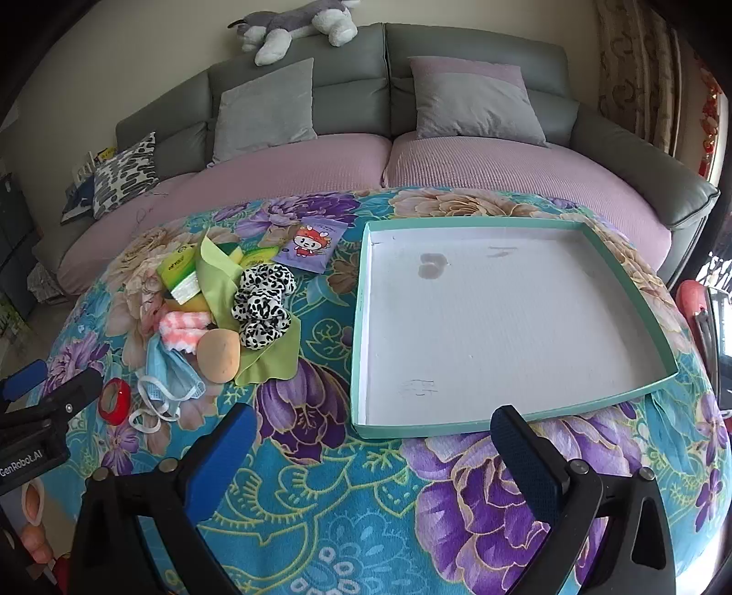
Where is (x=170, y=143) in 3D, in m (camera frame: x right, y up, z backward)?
(-0.929, 0.833, -0.853)

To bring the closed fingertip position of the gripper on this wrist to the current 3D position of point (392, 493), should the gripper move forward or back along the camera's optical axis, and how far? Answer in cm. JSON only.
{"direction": "forward", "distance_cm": 2.8}

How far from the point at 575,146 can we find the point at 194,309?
4.020ft

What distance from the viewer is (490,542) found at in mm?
126

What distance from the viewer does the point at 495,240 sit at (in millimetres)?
303

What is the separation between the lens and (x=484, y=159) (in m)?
0.510

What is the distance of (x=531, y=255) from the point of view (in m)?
0.281

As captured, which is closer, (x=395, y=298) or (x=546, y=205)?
(x=395, y=298)

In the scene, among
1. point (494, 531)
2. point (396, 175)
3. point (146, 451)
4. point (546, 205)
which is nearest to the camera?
point (494, 531)

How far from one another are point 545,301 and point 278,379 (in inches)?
10.08

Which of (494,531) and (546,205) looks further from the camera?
(546,205)

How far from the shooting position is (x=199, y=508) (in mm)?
57

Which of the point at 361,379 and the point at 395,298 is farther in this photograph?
the point at 395,298

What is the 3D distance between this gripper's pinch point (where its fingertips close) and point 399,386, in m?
0.082

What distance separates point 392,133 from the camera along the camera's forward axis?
0.843 m

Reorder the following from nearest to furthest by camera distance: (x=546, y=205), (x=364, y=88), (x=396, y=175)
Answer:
(x=546, y=205) < (x=396, y=175) < (x=364, y=88)

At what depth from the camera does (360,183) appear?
1.680 ft

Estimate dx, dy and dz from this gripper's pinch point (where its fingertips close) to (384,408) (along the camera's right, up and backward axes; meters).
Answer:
(0.009, -0.025, -0.070)

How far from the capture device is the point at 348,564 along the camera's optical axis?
0.127 metres

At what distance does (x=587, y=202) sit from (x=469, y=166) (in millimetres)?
264

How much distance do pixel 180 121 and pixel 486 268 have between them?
4.779ft

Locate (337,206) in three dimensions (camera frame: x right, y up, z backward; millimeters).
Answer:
(-51, 177, -400)

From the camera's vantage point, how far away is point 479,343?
0.221 meters

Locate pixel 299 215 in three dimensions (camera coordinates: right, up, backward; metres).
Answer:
(-0.109, 0.165, -0.398)

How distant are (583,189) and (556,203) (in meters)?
0.179

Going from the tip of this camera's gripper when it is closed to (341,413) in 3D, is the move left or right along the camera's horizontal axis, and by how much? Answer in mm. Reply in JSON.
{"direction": "left", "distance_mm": 23}

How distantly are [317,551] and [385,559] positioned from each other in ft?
0.143
